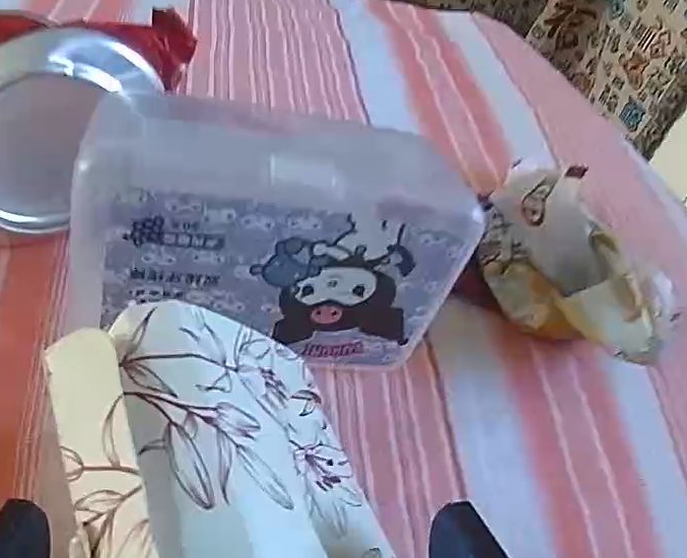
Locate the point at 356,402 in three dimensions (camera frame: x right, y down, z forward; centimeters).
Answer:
(0.4, 3.4, 17.2)

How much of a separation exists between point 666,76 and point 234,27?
0.85m

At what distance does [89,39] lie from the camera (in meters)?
0.13

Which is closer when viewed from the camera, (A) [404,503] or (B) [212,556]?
(B) [212,556]

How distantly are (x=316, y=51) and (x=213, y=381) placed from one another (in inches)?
9.10

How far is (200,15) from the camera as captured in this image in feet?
0.93

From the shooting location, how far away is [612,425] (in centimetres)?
20.7

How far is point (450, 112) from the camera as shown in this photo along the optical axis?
305mm

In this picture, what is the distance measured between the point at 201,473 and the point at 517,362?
0.14 meters

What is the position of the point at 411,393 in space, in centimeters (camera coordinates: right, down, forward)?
(2.0, 3.3, 18.1)

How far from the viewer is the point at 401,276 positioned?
0.480 ft

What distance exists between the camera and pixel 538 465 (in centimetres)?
18.3

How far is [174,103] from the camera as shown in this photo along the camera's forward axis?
13.5 cm

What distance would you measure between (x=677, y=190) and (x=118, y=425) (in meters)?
1.01

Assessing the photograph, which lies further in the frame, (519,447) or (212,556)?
(519,447)

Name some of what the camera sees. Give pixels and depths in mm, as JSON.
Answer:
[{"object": "pack", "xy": [236, 548], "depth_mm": 89}]

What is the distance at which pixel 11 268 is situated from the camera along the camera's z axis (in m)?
0.16

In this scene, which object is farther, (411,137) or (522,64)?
(522,64)
